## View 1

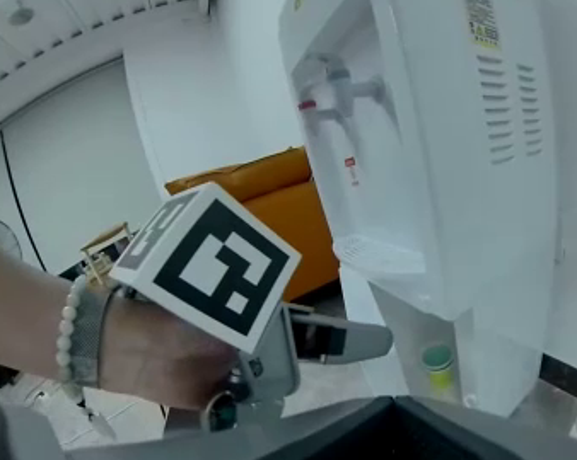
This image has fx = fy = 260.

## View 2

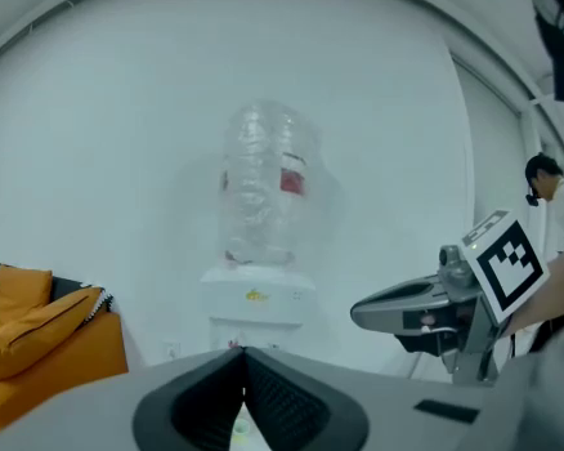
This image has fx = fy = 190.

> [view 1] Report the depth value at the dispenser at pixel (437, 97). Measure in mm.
Around 187 mm
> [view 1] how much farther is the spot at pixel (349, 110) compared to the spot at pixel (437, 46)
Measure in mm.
Around 80 mm
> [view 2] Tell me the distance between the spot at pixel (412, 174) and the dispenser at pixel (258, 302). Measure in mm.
Around 899 mm
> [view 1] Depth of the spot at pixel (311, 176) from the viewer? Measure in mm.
Around 1037 mm
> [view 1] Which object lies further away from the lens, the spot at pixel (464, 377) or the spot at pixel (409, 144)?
The spot at pixel (464, 377)
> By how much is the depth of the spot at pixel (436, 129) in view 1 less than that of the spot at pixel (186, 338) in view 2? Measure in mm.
496 mm
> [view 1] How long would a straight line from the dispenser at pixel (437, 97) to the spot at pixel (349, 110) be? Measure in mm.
Around 95 mm
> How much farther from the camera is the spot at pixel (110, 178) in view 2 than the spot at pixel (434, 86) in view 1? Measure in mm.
446 mm
